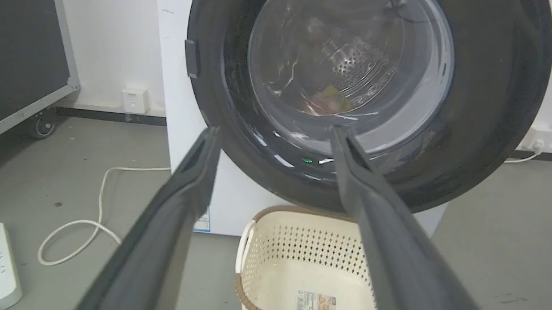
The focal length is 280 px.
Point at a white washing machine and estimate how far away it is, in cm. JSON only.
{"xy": [359, 24], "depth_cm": 48.1}
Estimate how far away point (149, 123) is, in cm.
120.8
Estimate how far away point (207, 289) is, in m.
0.590
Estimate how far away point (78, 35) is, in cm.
105.2
